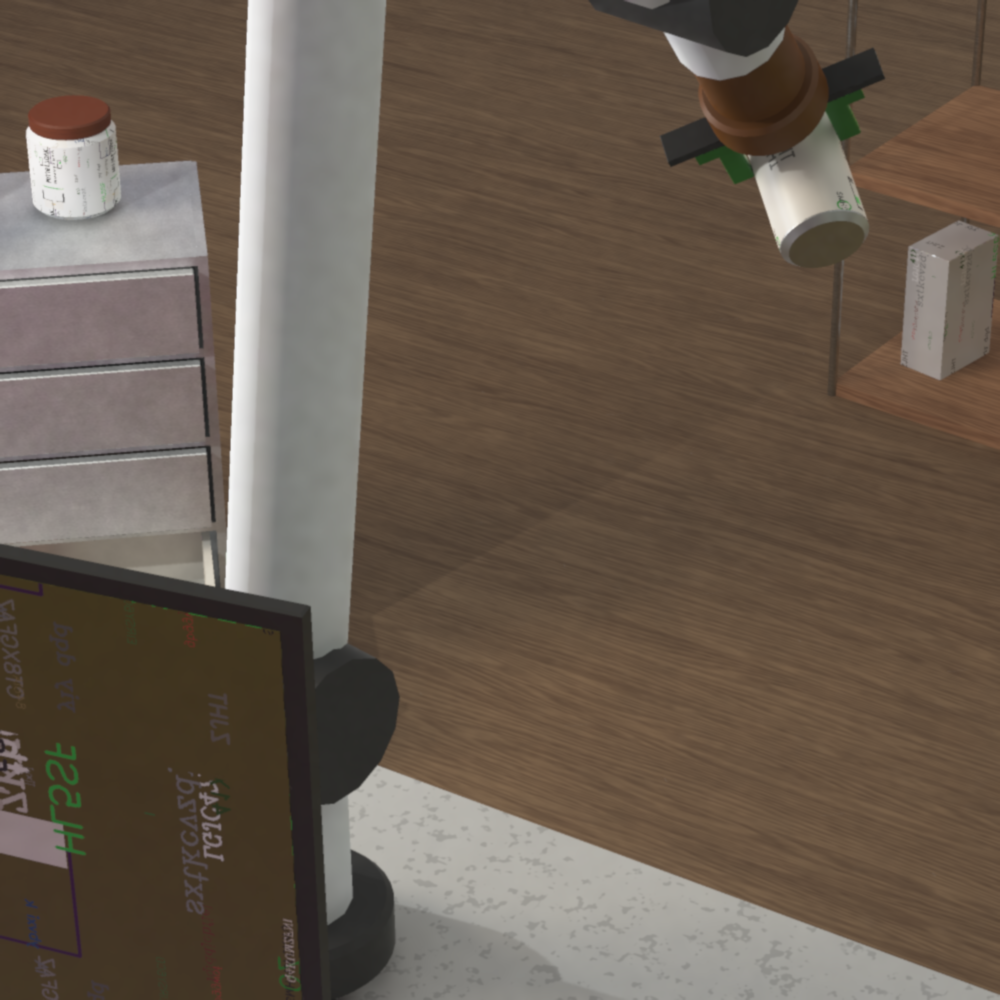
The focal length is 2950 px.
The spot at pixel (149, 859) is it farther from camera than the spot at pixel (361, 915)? Nope.
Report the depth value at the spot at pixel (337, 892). 1.6 metres.
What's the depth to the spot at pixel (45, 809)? 1.2 metres.
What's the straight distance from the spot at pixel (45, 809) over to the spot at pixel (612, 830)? 1.7 metres.
